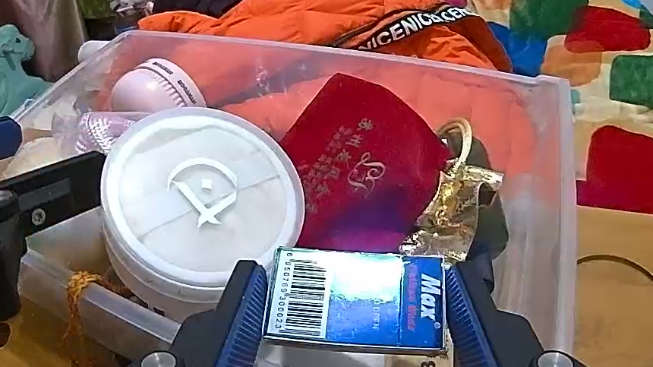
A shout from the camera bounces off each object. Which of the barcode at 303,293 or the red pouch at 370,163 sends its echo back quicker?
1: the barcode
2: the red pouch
1
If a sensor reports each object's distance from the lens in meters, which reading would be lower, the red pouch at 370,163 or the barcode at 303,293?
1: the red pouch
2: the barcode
2
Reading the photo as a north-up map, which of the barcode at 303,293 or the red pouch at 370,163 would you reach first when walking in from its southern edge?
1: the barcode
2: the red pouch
1
